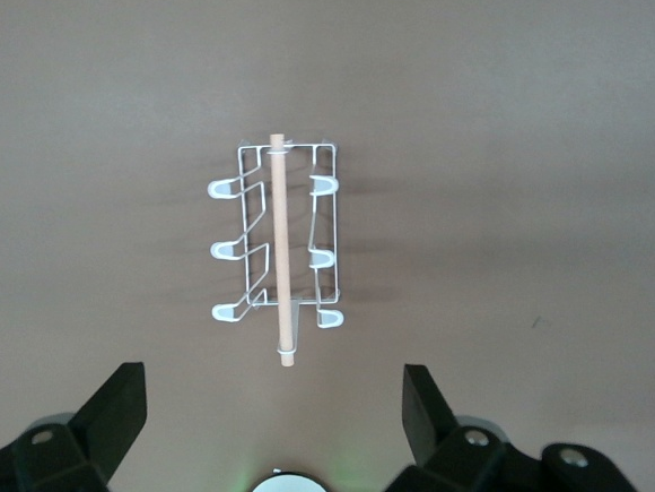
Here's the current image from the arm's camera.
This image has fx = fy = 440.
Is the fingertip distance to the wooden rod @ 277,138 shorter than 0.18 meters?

nope

